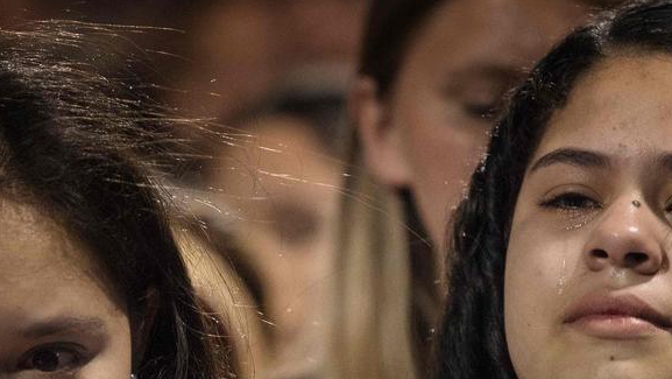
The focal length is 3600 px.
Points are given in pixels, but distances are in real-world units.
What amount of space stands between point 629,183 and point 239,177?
31.4 inches

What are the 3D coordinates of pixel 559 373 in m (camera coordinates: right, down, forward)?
(0.21, 0.18, 3.44)

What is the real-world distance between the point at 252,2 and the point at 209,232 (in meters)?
4.72

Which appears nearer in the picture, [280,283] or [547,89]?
[547,89]

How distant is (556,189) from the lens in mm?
3623

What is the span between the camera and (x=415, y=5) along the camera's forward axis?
5.01 m

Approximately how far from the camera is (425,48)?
4952mm

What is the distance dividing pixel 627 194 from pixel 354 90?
1625mm

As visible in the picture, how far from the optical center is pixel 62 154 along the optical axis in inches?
141

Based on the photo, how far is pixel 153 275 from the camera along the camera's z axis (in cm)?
366

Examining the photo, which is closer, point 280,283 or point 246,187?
point 246,187

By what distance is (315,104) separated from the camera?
6.96 metres

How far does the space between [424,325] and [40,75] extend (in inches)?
48.0

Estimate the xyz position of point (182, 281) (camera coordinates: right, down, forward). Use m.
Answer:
(-0.16, 0.10, 3.74)

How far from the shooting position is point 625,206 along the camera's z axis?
11.4 ft

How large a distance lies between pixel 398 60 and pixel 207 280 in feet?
3.81

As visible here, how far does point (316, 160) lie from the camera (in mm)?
6067

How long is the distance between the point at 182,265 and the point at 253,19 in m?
4.94

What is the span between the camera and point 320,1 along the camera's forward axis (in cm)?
776

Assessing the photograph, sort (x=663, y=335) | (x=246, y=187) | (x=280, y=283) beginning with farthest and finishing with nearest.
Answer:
(x=280, y=283) → (x=246, y=187) → (x=663, y=335)

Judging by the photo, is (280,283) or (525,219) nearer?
(525,219)

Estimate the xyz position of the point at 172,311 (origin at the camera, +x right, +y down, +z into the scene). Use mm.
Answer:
(-168, 126, 3714)

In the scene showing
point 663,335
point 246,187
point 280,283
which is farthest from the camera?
point 280,283
